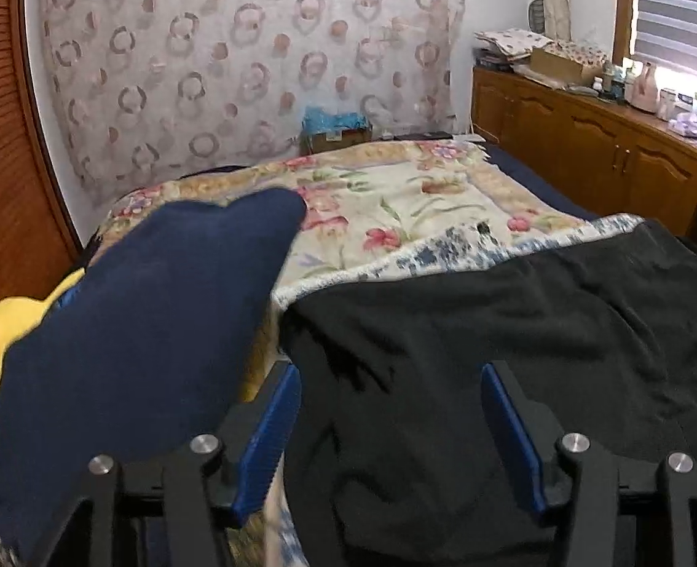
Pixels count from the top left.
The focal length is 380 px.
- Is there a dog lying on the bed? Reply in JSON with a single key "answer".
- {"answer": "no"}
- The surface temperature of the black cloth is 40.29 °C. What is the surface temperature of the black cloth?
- The surface temperature of the black cloth is 40.29 °C.
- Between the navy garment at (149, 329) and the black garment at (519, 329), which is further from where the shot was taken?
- the black garment
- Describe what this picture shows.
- Two dark gripper jaws with blue inner pads are in front of a black cloth and a navy cloth, with a floral-covered bed, a circle-patterned curtain and wooden furniture behind them.
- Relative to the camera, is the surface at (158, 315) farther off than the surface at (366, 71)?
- no
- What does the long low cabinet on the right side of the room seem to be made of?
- It seems to be made of brown wood.
